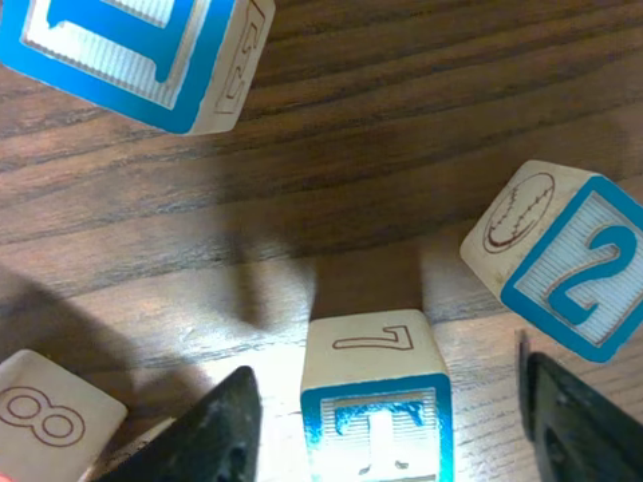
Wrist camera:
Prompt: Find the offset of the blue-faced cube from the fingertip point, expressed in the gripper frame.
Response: left by 0.0 inches, then up by 0.4 inches, then back by 0.2 inches

